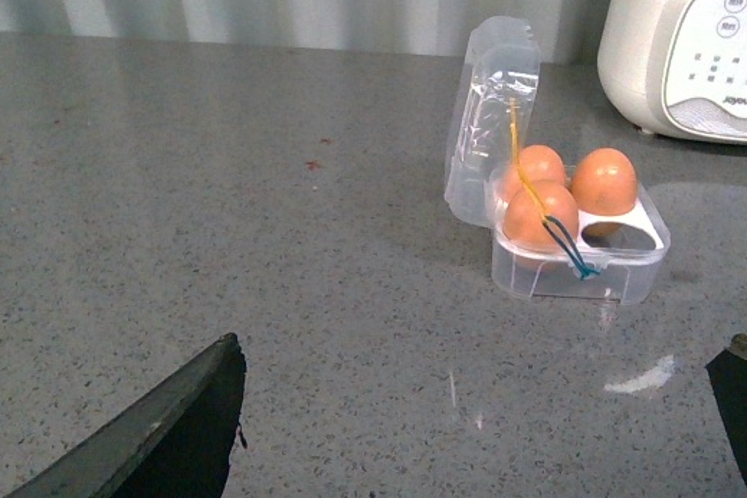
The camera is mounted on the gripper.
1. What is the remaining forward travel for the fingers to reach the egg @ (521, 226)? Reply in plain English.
I'd say 0.20m.
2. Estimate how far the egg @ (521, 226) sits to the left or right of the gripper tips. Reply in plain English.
Probably 0.04m right.
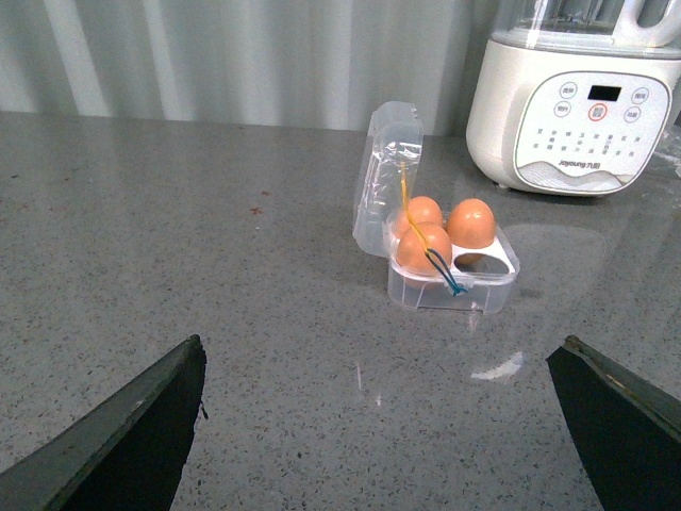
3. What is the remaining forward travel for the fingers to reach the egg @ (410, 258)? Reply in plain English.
I'd say 0.20m.
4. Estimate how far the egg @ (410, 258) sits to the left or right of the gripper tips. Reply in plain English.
Probably 0.04m right.
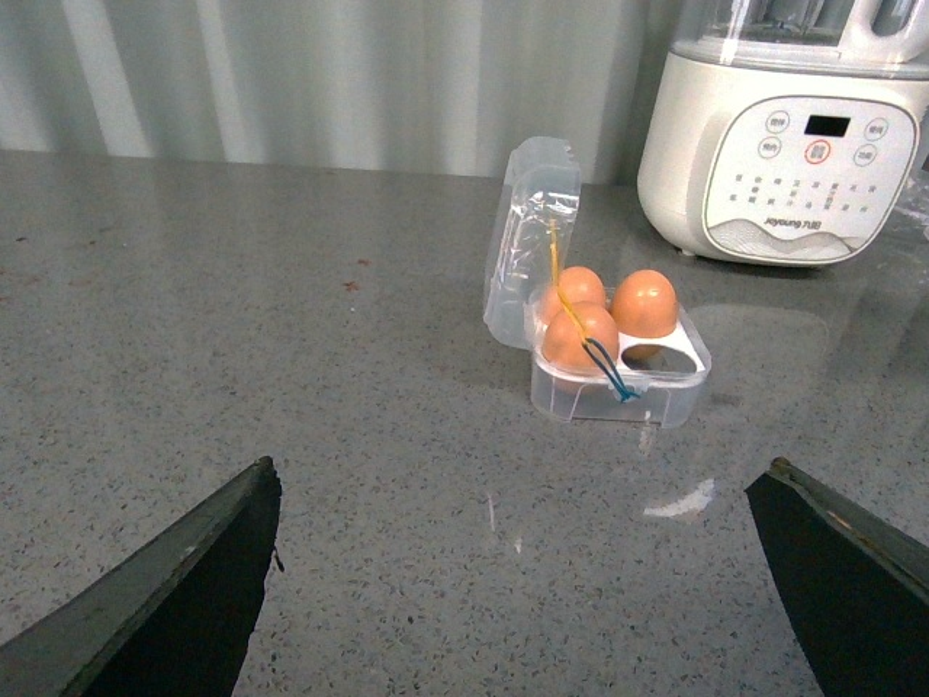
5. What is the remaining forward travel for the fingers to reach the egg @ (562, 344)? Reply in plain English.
I'd say 0.20m.
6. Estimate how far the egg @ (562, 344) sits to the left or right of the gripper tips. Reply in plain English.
Probably 0.05m right.
